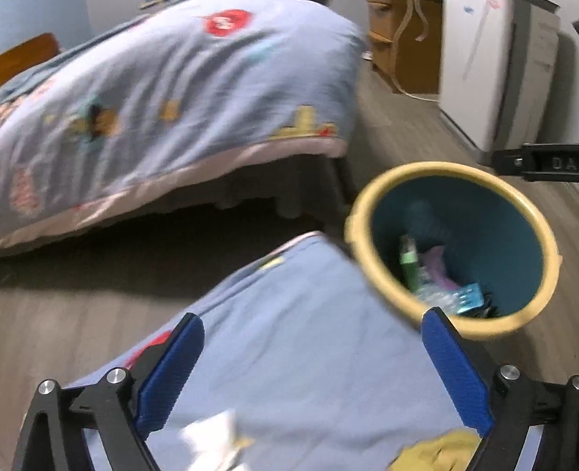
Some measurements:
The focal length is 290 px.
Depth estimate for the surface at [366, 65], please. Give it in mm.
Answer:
1620 mm.
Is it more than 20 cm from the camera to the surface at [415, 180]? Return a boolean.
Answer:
True
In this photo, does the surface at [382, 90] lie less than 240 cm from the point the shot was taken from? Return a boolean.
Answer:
True
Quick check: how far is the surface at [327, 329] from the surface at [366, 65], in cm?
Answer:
188.6 cm.
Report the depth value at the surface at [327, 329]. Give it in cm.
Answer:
26.4 cm.
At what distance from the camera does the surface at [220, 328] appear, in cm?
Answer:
28.0 cm.
